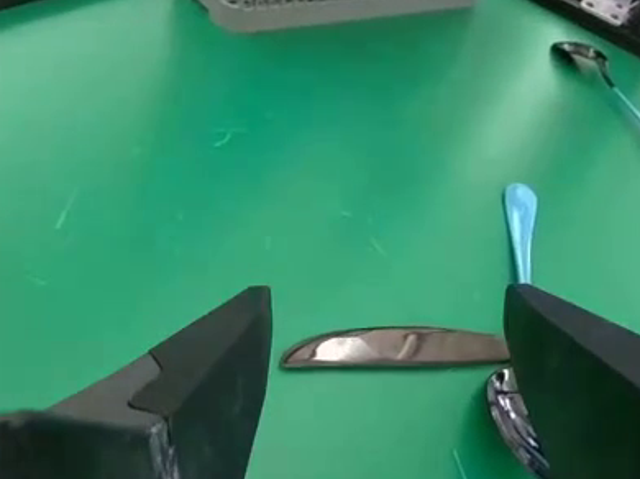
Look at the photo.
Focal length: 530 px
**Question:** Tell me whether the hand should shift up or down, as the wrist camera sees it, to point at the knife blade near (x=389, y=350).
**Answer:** Nudge it down.

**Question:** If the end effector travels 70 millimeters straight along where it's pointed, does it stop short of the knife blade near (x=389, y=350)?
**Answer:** yep

